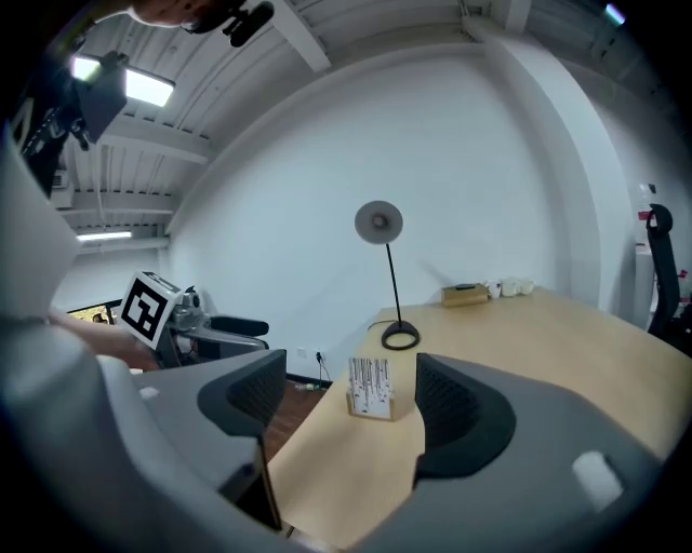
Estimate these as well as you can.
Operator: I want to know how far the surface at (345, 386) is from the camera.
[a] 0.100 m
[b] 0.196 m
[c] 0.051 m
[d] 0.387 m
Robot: d
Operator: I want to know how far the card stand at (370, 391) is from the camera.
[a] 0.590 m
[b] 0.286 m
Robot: b
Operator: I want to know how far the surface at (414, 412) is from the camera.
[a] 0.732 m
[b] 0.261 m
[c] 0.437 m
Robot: b
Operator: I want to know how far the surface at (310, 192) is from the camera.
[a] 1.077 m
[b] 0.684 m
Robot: a
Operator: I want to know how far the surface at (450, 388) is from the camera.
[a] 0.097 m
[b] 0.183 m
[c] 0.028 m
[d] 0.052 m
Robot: d
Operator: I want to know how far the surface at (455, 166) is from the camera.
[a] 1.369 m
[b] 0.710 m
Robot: b
